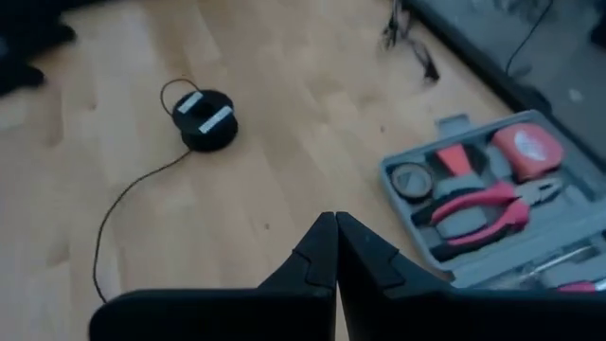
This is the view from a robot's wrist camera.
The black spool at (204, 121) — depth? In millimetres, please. Approx. 333 mm
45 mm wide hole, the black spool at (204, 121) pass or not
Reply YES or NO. NO
